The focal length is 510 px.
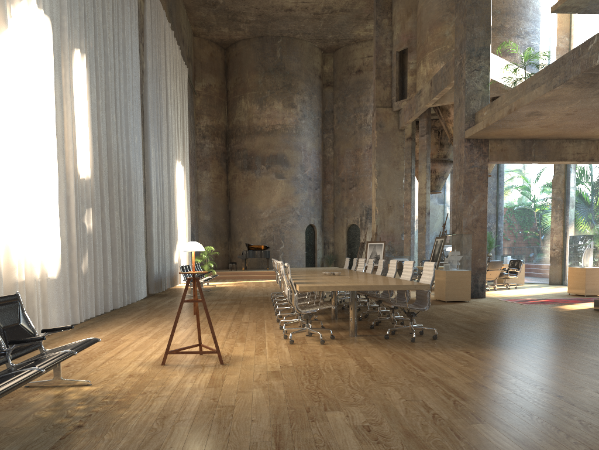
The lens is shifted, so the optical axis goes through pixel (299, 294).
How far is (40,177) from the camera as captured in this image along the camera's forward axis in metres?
6.70

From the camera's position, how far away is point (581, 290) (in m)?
13.0

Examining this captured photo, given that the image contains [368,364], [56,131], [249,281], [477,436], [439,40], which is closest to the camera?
[477,436]

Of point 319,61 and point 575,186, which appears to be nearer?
point 319,61

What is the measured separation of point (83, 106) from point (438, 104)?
1117cm

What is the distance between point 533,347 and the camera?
20.2 feet

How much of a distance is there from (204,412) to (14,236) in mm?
3716

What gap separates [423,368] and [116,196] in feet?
25.3

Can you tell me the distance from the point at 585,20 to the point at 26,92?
76.5 ft

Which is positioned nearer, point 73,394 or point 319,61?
point 73,394

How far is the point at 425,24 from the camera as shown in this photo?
1633 cm

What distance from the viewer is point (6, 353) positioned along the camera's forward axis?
3.33m

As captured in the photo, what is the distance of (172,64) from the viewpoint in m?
17.4

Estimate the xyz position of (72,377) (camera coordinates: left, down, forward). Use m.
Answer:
(2.15, 0.78, 4.86)

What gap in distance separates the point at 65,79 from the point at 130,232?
4109 millimetres

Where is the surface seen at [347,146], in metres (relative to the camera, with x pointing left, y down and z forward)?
(-2.44, -7.60, 26.35)

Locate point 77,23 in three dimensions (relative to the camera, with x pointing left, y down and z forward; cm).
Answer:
(355, -433, 822)

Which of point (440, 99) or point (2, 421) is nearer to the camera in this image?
point (2, 421)

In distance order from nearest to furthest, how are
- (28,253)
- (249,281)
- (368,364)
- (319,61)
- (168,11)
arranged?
(368,364) < (28,253) < (168,11) < (249,281) < (319,61)

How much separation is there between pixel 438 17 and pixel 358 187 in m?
10.9

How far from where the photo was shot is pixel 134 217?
38.6ft

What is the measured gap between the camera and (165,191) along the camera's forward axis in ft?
51.9

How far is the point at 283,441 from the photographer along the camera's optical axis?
3.16 meters
